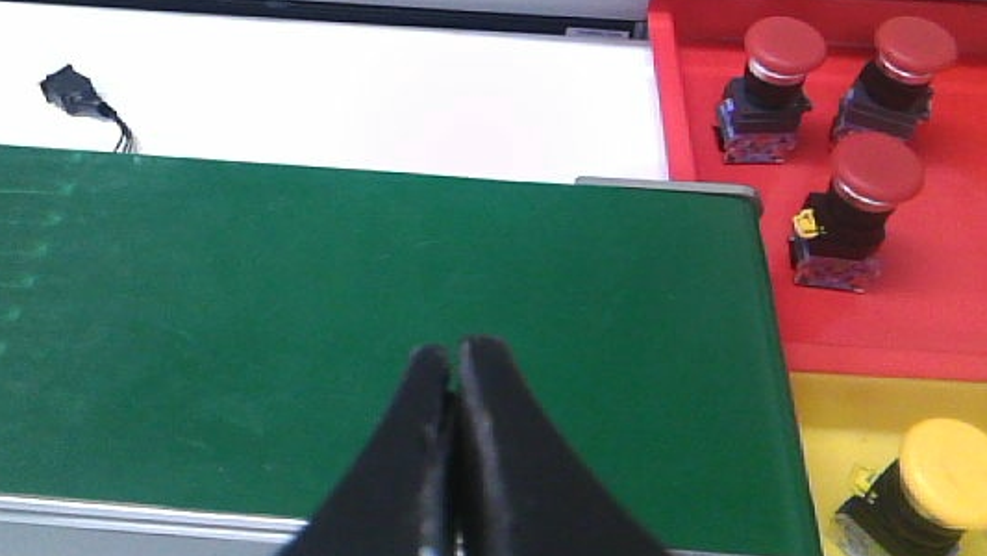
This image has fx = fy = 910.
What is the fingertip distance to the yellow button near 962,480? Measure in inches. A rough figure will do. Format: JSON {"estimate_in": 10}
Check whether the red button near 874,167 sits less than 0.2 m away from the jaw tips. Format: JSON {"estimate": false}
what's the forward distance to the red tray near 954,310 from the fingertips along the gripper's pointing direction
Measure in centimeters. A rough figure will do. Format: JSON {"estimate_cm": 28}
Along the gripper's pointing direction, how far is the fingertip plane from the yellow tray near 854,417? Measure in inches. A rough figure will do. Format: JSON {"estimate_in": 9}
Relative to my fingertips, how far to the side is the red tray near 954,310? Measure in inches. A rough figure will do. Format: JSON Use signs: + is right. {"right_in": 9}
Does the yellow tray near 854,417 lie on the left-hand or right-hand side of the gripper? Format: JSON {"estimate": "right"}
